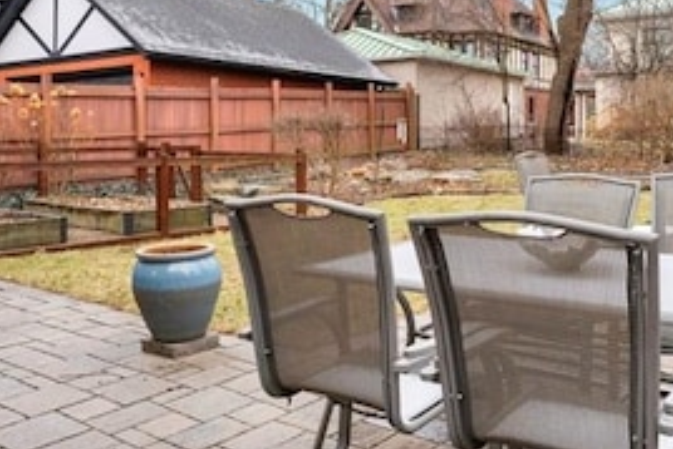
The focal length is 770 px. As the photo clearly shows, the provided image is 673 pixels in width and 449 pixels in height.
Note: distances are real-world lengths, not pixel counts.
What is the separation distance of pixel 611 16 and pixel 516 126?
14.1 feet

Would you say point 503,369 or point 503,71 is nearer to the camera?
point 503,369

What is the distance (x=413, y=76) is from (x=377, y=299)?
19.8m

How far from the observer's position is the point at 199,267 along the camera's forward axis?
4110 millimetres

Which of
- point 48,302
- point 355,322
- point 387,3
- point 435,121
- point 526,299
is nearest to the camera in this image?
point 526,299

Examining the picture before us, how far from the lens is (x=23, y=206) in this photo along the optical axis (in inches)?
377

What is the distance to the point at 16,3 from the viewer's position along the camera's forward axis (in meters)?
17.2

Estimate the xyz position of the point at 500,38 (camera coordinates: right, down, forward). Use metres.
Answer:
(5.00, -5.62, 22.23)

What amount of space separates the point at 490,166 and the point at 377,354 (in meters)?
13.7

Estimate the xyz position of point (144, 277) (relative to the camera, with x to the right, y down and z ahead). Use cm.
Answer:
(-96, 25, 410)

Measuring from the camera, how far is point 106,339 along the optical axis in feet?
15.1

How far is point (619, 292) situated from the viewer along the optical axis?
1535mm

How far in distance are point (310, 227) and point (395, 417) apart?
22.2 inches

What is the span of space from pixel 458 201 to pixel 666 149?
4843mm

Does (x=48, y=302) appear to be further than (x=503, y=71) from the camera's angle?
No

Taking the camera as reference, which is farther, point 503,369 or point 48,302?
point 48,302

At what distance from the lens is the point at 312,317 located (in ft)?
7.34

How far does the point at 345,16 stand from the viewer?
32.6m

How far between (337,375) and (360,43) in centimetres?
2203

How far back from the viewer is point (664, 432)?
1676 mm

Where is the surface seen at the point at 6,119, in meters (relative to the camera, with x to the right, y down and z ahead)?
(-4.30, -1.45, 10.59)

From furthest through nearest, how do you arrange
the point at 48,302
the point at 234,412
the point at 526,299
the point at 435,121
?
the point at 435,121 > the point at 48,302 > the point at 234,412 > the point at 526,299

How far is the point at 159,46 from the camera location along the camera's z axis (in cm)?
1474
